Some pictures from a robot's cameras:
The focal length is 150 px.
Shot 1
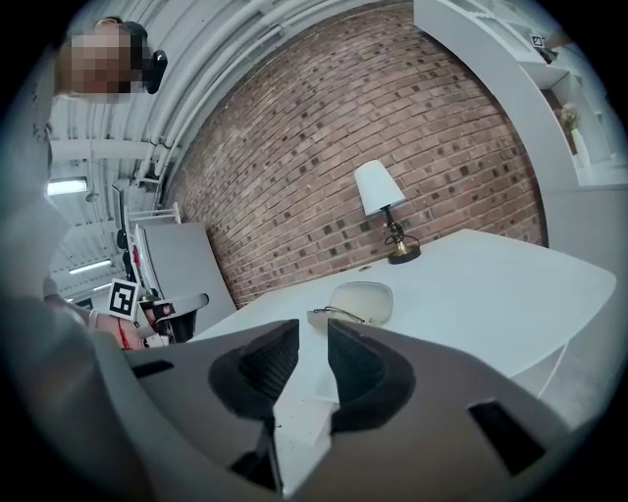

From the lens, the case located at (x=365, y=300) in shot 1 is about 25 cm away.
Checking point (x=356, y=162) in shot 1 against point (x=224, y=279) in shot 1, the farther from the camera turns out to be point (x=224, y=279) in shot 1.
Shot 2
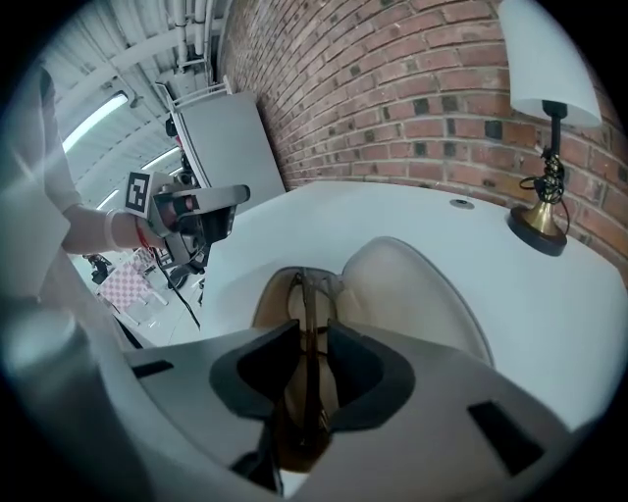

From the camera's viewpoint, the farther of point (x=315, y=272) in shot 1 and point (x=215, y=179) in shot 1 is point (x=215, y=179) in shot 1.
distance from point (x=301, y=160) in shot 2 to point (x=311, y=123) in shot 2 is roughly 26 cm
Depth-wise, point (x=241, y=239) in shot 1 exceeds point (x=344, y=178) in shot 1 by 36 cm.
